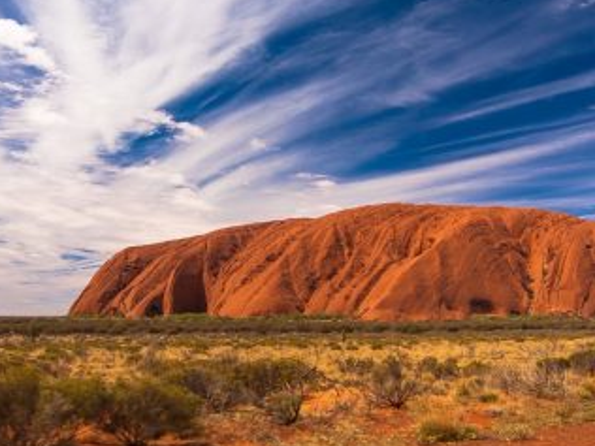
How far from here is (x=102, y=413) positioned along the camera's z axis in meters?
10.4

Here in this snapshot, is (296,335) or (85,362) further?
(296,335)

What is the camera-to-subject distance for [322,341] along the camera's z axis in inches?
1701

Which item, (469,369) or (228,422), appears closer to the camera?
(228,422)

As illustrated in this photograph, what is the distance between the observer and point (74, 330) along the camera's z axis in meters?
62.0

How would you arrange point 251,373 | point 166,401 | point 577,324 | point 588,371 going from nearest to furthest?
1. point 166,401
2. point 251,373
3. point 588,371
4. point 577,324

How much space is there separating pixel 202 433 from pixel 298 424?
6.19 feet

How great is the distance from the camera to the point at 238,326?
6876 centimetres

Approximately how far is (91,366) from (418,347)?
59.8 ft

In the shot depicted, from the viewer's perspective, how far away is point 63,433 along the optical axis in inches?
413

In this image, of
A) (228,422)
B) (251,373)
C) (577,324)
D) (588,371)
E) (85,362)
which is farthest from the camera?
(577,324)

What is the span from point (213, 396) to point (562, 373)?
32.8 feet

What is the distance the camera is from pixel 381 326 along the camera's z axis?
63606 millimetres

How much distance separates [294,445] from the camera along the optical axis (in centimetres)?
1079

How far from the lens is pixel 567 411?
13.6 metres

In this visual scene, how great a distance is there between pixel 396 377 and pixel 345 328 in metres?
46.3

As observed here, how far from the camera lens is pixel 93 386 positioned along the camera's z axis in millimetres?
10362

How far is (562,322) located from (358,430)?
60.8m

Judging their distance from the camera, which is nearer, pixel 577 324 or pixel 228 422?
pixel 228 422

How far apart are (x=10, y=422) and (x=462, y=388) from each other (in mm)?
10880

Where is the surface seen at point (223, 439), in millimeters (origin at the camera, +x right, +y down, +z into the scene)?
(-1225, 3552, 11459)

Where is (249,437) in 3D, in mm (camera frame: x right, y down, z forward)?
(-792, 3516, 11468)

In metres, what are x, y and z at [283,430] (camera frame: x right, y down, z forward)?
(-0.25, 3.58, 12.14)
